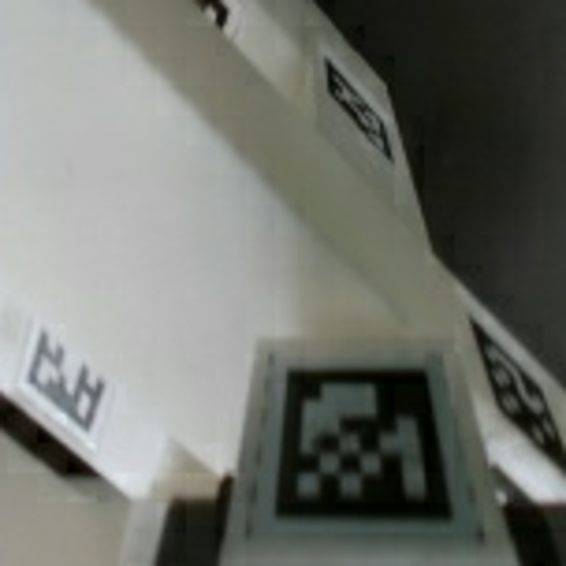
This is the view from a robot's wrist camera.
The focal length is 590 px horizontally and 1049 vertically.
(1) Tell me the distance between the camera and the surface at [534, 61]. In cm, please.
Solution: 18.3 cm
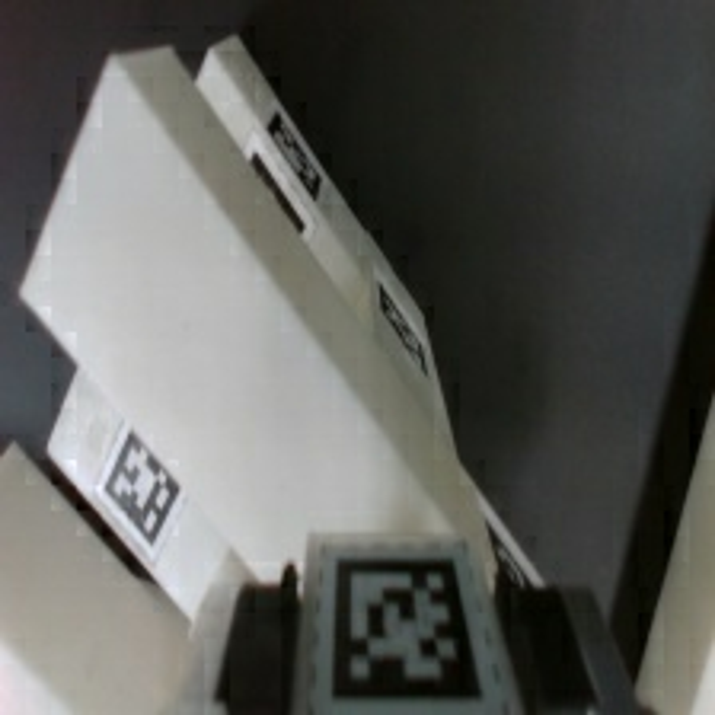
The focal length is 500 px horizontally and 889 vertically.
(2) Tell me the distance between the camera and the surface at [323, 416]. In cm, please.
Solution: 9.7 cm
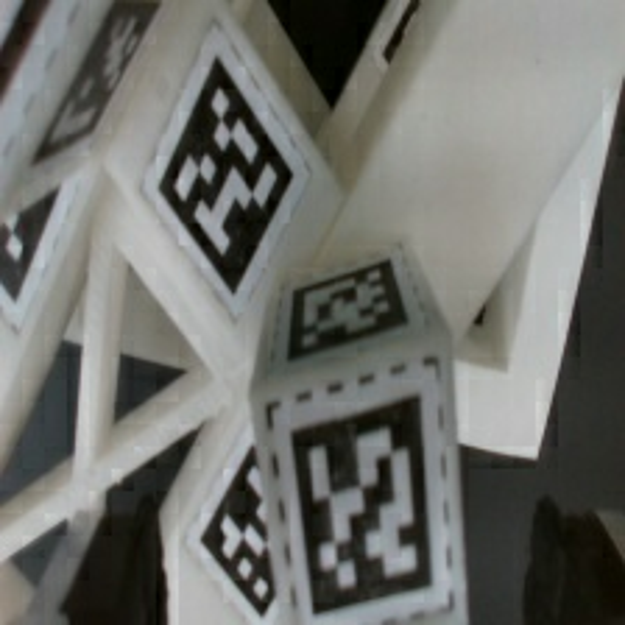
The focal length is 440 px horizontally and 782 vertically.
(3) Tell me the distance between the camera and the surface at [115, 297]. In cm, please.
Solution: 11.0 cm
